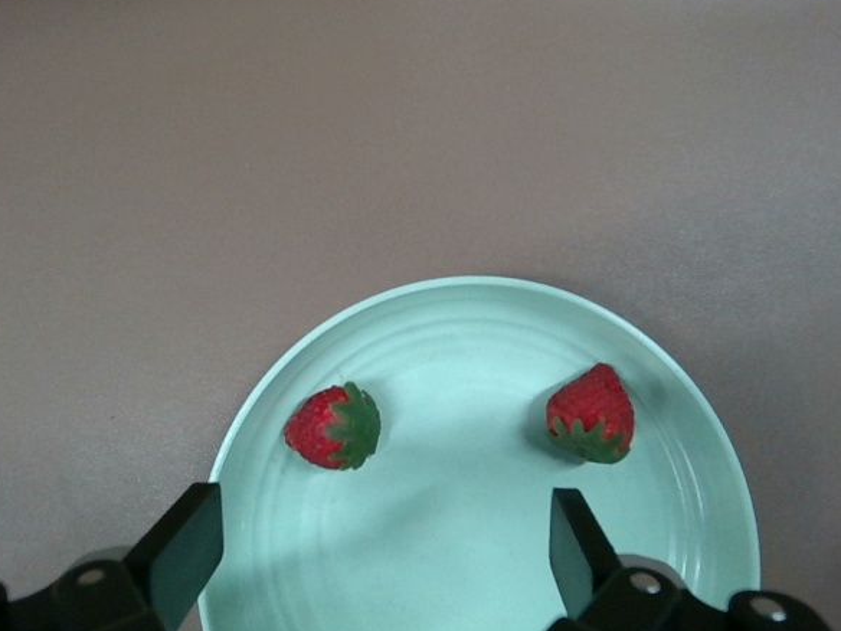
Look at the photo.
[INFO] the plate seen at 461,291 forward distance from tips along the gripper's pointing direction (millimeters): 51
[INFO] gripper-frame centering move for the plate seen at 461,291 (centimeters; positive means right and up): 2.5, 6.4
